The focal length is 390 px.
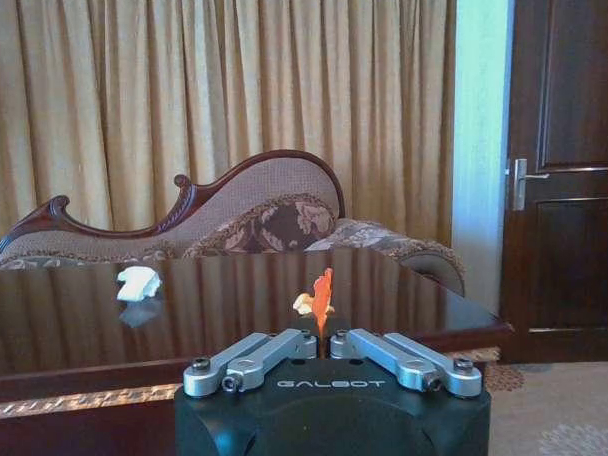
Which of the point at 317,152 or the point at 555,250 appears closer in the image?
the point at 555,250

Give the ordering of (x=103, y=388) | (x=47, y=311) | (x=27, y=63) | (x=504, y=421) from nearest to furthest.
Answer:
(x=103, y=388) → (x=47, y=311) → (x=504, y=421) → (x=27, y=63)

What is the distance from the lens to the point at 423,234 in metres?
2.75

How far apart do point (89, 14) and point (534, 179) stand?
248.3 centimetres

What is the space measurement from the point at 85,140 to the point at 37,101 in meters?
0.32

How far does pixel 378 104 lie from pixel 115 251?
72.79 inches

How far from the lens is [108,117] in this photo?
7.446 ft

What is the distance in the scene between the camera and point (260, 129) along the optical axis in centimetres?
245.3

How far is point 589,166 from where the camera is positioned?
5.825 ft

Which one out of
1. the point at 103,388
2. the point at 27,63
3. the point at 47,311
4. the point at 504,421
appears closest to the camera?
the point at 103,388

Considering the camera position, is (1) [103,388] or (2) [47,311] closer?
(1) [103,388]

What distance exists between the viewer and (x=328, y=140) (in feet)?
8.40

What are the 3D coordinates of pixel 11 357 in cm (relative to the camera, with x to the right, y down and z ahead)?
(-29.3, 13.0, 38.2)

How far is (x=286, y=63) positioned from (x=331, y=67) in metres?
0.29

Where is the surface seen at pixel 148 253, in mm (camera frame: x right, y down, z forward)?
(-683, 112, 1706)

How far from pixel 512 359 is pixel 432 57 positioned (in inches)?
75.72

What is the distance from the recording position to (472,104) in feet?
6.81

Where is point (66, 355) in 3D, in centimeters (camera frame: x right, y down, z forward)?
(-23.9, 12.8, 38.5)

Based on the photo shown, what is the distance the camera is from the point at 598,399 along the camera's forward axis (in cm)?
161.1

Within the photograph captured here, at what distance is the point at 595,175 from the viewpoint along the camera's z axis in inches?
69.99

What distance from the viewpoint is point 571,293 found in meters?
1.87

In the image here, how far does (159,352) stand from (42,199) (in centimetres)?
234.4

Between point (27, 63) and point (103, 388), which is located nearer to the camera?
point (103, 388)
